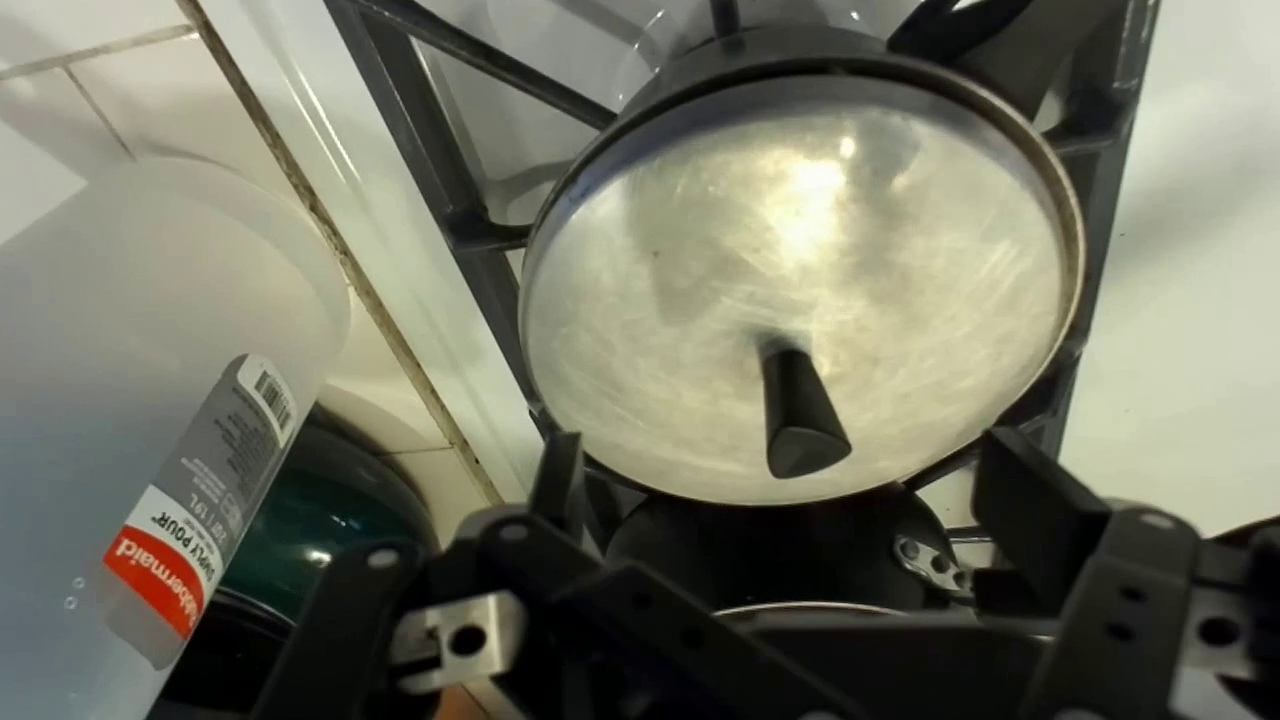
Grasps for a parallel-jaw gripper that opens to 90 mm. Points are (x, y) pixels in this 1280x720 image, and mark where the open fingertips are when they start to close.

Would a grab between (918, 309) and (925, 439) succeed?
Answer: No

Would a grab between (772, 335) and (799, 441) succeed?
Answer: Yes

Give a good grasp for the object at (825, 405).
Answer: [[724, 395], [882, 381]]

